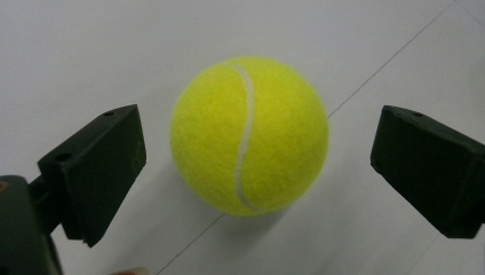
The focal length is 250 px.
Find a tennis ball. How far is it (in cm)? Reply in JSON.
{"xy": [249, 127], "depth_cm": 7.9}
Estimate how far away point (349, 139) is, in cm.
15.0
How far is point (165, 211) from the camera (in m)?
0.130
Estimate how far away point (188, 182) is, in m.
0.096
